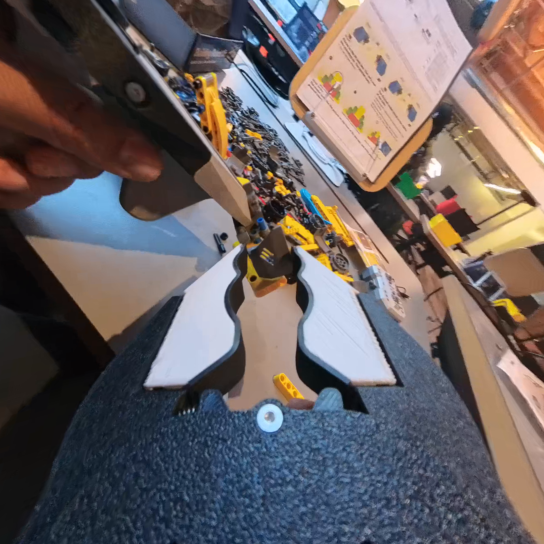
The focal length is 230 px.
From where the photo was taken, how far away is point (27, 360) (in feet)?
0.531

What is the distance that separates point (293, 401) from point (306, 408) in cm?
1.1

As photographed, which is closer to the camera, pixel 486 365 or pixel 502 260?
pixel 486 365

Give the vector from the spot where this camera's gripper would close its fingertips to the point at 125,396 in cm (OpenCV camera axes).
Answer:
(-3.8, 4.6, -9.4)

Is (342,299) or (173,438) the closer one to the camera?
(173,438)

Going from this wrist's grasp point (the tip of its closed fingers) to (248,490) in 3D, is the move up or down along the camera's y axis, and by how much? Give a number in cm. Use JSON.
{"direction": "down", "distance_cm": 5.4}

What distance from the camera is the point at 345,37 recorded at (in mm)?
483

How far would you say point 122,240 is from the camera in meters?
0.161

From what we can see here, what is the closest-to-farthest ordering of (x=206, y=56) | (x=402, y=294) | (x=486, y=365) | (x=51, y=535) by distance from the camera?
(x=51, y=535)
(x=486, y=365)
(x=206, y=56)
(x=402, y=294)

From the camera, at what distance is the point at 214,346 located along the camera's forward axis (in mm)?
73

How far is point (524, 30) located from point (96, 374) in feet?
23.147

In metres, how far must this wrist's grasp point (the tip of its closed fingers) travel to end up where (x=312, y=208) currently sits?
0.293

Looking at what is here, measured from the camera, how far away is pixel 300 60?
1.607m

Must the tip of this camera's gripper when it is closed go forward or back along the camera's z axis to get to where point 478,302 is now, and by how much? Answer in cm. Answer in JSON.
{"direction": "forward", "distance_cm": 136.7}

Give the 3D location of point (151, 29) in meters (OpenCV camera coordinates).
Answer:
(-0.176, -0.353, 0.332)

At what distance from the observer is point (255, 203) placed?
16.2cm

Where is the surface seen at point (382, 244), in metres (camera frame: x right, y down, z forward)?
(0.316, -0.078, 0.654)

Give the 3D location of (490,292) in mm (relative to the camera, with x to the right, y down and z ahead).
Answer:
(1589, 151, 1657)

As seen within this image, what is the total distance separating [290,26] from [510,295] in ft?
10.014

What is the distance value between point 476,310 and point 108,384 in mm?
780

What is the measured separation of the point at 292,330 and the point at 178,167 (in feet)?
0.560

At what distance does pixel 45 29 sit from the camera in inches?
2.50

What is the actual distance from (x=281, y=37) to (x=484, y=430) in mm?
2214

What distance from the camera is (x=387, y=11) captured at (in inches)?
19.27

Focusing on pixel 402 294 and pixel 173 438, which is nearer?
pixel 173 438

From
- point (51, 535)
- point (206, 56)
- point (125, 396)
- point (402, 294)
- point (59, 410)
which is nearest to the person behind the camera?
point (51, 535)

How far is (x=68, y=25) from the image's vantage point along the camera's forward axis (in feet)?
0.209
